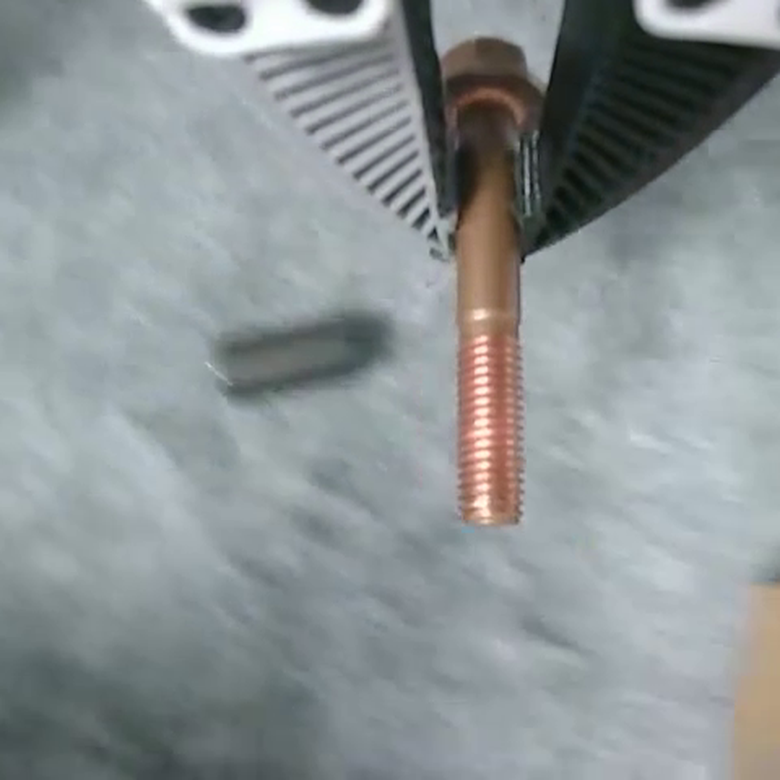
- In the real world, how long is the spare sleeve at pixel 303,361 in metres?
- 0.047 metres
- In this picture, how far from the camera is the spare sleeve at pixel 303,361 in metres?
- 0.202 metres
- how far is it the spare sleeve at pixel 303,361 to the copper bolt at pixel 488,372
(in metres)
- 0.110 metres
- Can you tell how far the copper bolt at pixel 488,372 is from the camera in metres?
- 0.104 metres
